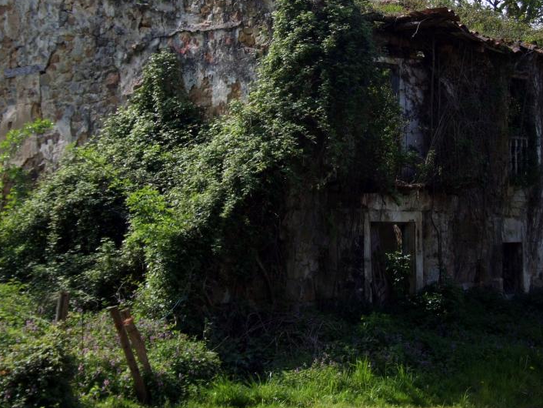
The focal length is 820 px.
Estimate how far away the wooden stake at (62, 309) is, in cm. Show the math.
Edge pixels: (65, 291), (60, 322)
Physical size ≈ 35.6 cm
Size in the image = √((65 − 60)² + (322 − 291)²) = 31 px
Depth = focal length × physical size / size in the image = 820 × 35.6 / 31 = 941.7 cm
